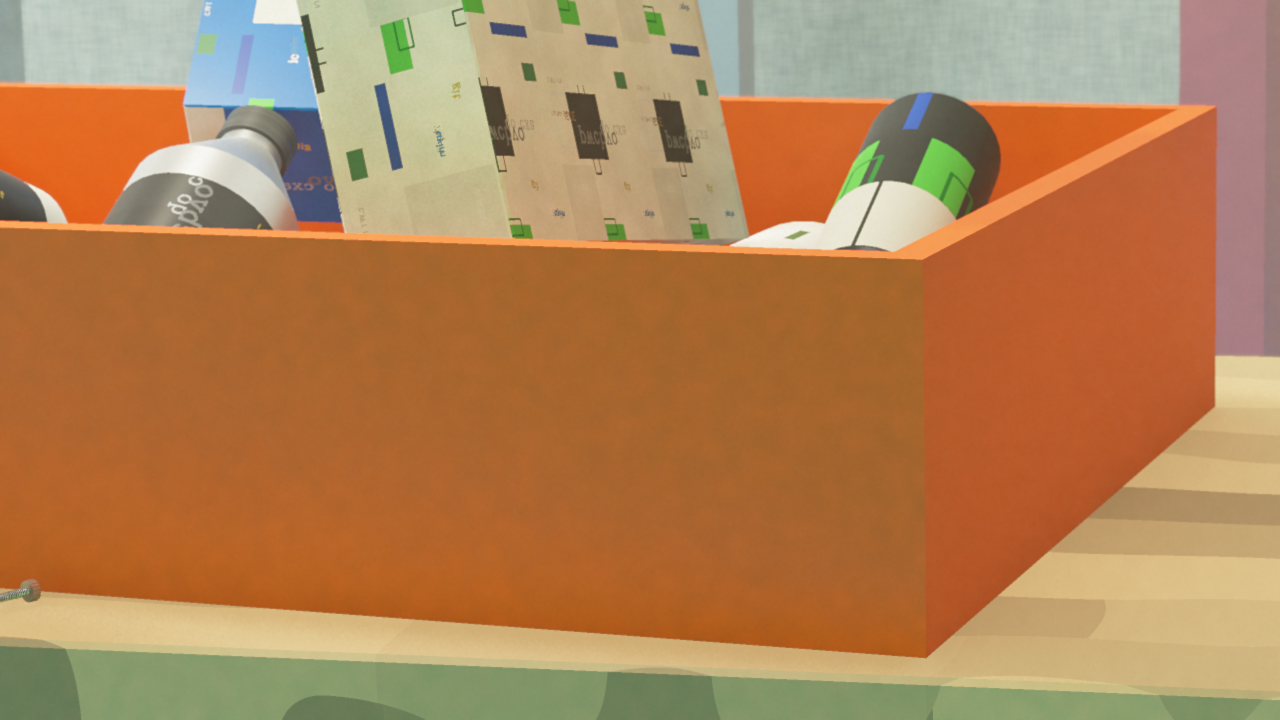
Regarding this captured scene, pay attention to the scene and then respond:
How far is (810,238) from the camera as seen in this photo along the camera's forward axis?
4.596 feet

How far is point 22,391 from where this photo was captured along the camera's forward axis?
1183 millimetres

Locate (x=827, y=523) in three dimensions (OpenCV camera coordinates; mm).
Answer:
(56, 49, 1090)

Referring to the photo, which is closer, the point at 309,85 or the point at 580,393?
the point at 580,393

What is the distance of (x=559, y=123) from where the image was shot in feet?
4.051

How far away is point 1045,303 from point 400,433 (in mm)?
221

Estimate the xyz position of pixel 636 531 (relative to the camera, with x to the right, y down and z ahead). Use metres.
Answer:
(-0.001, 0.052, 1.113)

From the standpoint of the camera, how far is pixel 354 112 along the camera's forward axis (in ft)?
3.939

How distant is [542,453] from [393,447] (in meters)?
0.050

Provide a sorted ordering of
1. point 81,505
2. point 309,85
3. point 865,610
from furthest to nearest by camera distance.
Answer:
point 309,85
point 81,505
point 865,610

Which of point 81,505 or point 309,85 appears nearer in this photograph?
point 81,505

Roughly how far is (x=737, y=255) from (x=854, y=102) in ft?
1.306

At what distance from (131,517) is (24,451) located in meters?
0.043

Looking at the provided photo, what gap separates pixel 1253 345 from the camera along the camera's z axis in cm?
253.8

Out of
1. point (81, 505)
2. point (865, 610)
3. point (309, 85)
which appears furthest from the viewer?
point (309, 85)

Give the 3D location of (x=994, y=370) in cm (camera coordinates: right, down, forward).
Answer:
(11.1, 0.3, 114.3)

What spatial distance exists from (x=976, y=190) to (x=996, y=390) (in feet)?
0.765

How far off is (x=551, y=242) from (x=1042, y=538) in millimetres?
208

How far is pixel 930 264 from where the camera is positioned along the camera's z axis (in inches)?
42.22

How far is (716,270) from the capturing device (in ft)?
3.571

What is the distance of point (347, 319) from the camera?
1.136 meters

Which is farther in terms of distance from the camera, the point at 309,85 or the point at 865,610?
the point at 309,85

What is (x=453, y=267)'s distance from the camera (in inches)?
44.07
